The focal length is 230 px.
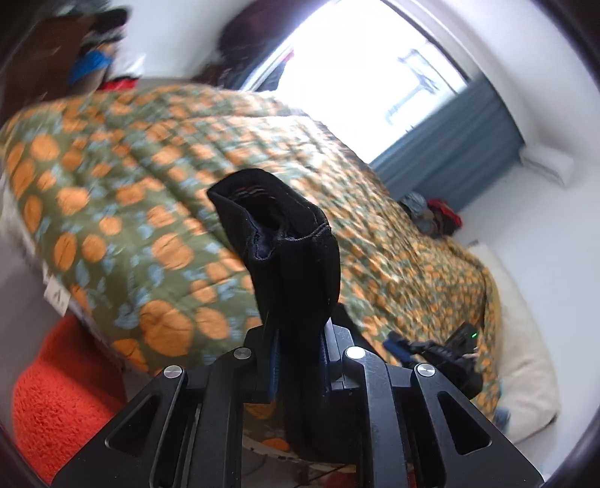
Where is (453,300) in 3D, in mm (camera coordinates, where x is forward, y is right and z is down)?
(1090, 893, 295)

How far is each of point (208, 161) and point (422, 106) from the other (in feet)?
9.19

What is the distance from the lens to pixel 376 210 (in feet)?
3.84

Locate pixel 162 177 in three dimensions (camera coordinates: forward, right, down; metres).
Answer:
(0.305, -0.211, -0.111)

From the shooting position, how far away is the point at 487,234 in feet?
5.89

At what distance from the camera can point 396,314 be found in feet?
2.06

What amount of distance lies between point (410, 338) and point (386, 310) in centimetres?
14.9

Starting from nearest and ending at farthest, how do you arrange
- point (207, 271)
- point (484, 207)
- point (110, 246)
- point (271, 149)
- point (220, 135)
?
1. point (110, 246)
2. point (207, 271)
3. point (220, 135)
4. point (271, 149)
5. point (484, 207)

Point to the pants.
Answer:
(289,255)

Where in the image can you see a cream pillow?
(525,357)

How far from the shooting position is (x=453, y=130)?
5.996 feet

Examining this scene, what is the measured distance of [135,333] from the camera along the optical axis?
164 mm

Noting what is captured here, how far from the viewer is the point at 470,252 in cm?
143.6

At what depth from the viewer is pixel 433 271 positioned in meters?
1.24

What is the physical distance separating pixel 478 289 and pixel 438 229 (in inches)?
53.41

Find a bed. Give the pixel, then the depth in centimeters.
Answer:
(158,180), 29.7 centimeters

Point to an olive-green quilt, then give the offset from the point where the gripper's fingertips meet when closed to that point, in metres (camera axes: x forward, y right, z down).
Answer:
[124, 210], offset (0.091, -0.210, -0.081)

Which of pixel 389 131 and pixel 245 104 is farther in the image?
pixel 389 131

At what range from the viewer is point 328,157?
1.12 metres

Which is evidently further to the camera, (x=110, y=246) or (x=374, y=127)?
(x=374, y=127)

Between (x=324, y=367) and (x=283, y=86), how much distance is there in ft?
11.02
